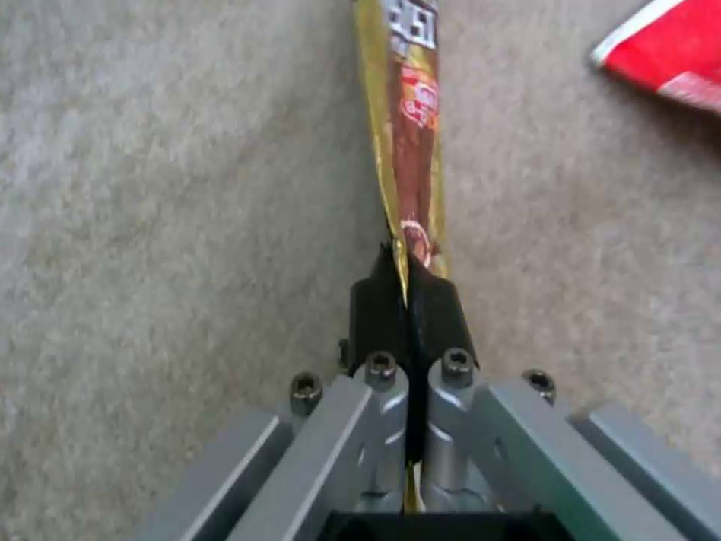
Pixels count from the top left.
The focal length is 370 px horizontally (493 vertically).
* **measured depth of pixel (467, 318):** 153 mm
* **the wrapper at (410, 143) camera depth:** 138 mm
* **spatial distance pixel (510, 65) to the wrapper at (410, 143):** 84 mm
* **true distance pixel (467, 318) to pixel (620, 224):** 87 mm
